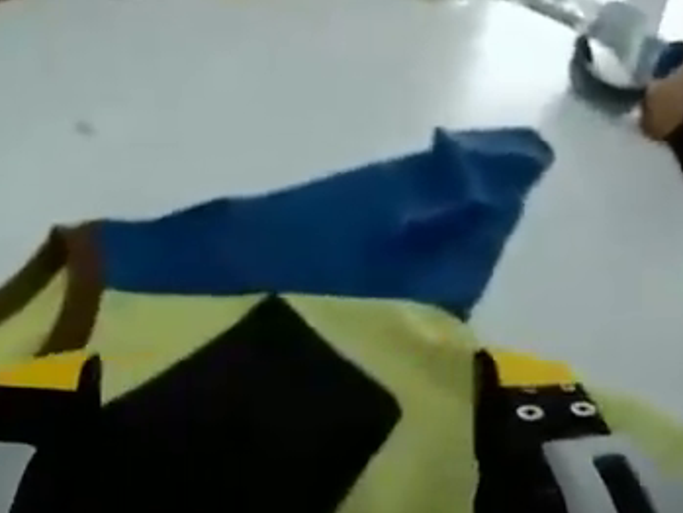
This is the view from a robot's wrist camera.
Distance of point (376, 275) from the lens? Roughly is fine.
about 234 millimetres
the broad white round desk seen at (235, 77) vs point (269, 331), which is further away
the broad white round desk seen at (235, 77)
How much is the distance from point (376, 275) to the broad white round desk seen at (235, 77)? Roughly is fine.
about 272 millimetres
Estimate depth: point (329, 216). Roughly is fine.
about 261 millimetres
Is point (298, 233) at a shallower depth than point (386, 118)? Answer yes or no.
yes
